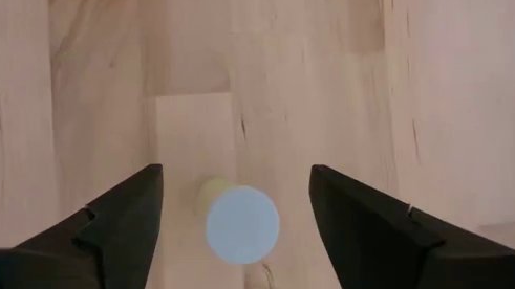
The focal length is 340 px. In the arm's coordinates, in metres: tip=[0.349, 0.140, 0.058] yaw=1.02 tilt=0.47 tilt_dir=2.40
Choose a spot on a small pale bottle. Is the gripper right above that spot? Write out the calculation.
Small pale bottle: pixel (240, 224)
Where the gripper would land: (217, 169)
Gap right in the picture ≈ 0.001 m
Gap up in the picture ≈ -0.016 m
Picture right, in the arm's axes = (cos(yaw), sin(yaw)) = (cos(1.02), sin(1.02)) = (0.523, 0.852)
Picture up, in the arm's axes = (-sin(yaw), cos(yaw)) = (-0.852, 0.523)
Move = gap right × picture right + gap up × picture up = 0.001 × (0.523, 0.852) + (-0.016) × (-0.852, 0.523) = (0.014, -0.008) m
Target = tip + move = (0.349, 0.140) + (0.014, -0.008) = (0.363, 0.132) m
Distance to move = √(0.014² + (-0.008)²) = 0.016 m
Lined up (within 0.02 m)? 0.016 < 0.02, so yes
